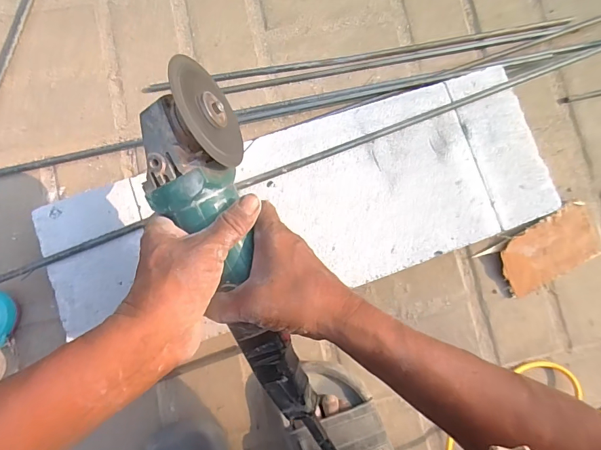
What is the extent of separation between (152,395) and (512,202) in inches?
20.14

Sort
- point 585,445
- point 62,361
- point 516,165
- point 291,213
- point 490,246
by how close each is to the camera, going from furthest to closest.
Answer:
1. point 490,246
2. point 516,165
3. point 291,213
4. point 585,445
5. point 62,361

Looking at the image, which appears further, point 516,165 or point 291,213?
point 516,165

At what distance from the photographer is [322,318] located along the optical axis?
28.1 centimetres

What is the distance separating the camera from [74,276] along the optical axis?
0.415m

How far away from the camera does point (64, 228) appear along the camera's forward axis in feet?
1.367

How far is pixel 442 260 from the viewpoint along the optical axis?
1.824ft

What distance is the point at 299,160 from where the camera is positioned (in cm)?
45.7

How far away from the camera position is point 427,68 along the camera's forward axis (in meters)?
0.573

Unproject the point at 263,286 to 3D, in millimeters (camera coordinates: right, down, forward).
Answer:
(-28, 45, 286)

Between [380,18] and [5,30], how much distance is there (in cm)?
52.8

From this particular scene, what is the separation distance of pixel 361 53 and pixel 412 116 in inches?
5.72

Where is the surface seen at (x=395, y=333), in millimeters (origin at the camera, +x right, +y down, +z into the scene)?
(66, 76, 280)

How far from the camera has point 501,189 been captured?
1.617ft

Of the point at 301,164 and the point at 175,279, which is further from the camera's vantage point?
the point at 301,164

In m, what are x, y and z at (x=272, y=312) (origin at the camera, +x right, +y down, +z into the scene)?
(-0.021, 0.063, 0.282)

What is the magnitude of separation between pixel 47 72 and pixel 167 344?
0.453 meters

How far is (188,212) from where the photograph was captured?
0.999ft

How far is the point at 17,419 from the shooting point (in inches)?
8.19

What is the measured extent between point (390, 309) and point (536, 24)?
479 mm

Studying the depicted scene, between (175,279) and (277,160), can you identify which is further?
(277,160)

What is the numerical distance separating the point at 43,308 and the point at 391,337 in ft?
1.483

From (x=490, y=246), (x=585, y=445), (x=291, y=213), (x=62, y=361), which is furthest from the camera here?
(x=490, y=246)
